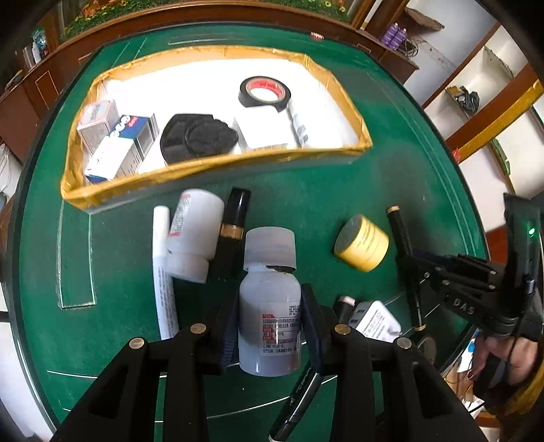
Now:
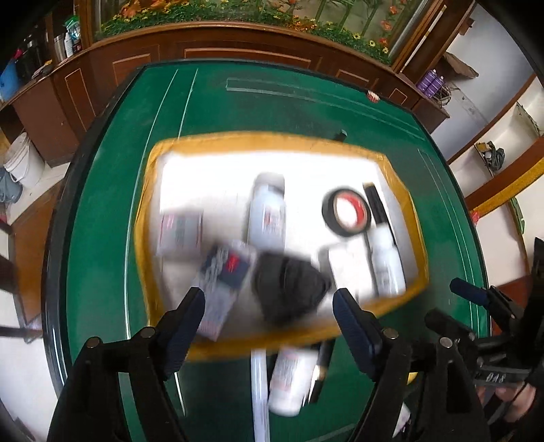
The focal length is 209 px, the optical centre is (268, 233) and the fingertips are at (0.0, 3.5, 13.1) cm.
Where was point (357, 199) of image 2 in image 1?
[273, 83]
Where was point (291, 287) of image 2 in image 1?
[196, 136]
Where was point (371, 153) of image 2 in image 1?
[288, 53]
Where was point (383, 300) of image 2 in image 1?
[304, 149]
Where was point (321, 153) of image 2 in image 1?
[237, 58]
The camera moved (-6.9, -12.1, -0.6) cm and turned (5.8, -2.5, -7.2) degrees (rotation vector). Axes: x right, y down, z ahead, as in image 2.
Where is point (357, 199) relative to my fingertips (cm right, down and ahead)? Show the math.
Same point in image 1: (273, 83)
Lens distortion: too large to triangulate
Depth by eye ≈ 23.3 cm
Right of the camera ≈ 10.6 cm
Down from the camera ≈ -4.1 cm
From the fingertips = (right, down, depth) − fingertips = (10.6, -4.1, 23.3) − (0.0, 3.5, 13.1) = (10.6, -7.6, 10.2) cm
Would closing now pinch that exact spot? no
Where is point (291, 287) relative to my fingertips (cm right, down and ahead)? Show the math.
Same point in image 1: (196, 136)
Lens distortion: too large to triangulate
Depth by eye ≈ 17.4 cm
Right of the camera = (x − centre x) × depth ÷ focal length = (291 − 268) × 17.4 ÷ 209 = 1.9 cm
Down from the camera = (y − centre y) × depth ÷ focal length = (287 − 233) × 17.4 ÷ 209 = 4.5 cm
From the fingertips = (right, down, depth) − fingertips = (1.9, 4.5, 17.4) − (0.0, 3.5, 13.1) = (1.9, 1.0, 4.3) cm
Would closing now pinch that exact spot? no
